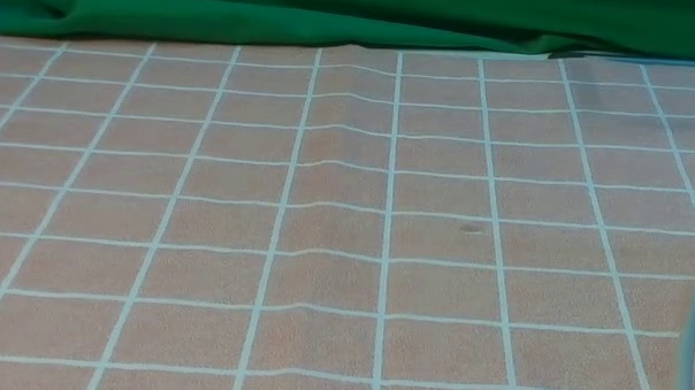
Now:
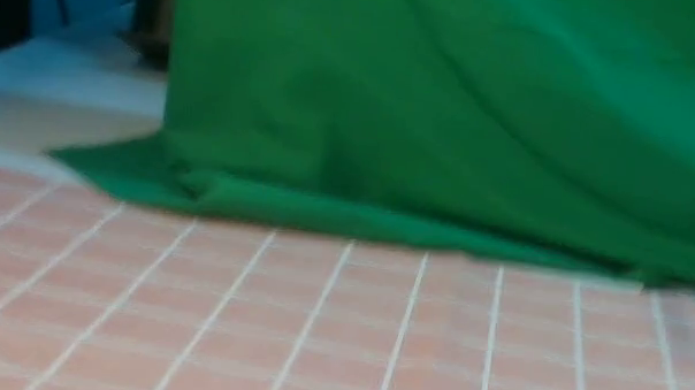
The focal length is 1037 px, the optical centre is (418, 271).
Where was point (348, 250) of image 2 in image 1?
[234, 58]
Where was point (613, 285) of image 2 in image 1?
[518, 57]
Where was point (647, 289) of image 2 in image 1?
[552, 58]
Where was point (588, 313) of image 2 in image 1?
[494, 88]
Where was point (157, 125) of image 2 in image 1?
out of view
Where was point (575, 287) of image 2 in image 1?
[479, 63]
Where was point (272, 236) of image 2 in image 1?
[150, 50]
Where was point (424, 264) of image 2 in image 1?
[317, 62]
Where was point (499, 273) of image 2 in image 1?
[399, 59]
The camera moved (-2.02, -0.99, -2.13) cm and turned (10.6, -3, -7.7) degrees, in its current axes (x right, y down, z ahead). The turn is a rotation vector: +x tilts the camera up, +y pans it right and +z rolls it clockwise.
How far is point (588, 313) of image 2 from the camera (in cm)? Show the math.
In image 1: (494, 88)
Lens distortion: small
Without the rotation = (494, 88) rotated by (-10.6, 3, 7.7) degrees = (558, 296)
Parallax in x = 558 - 588 = -30 px
Pixels from centre = 558 - 418 = 140 px
Depth = (focal length * move right - pixels from centre * move ahead) / parallax = (1037 * (-2.02) - 140 * (-2.13)) / (-30) = (-2094.74 - (-298.2)) / (-30) = -1796.54 / (-30) = 59.9 cm
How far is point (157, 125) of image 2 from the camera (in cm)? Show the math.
In image 1: out of view, so can't triangulate
Estimated depth ~ 80.2 cm
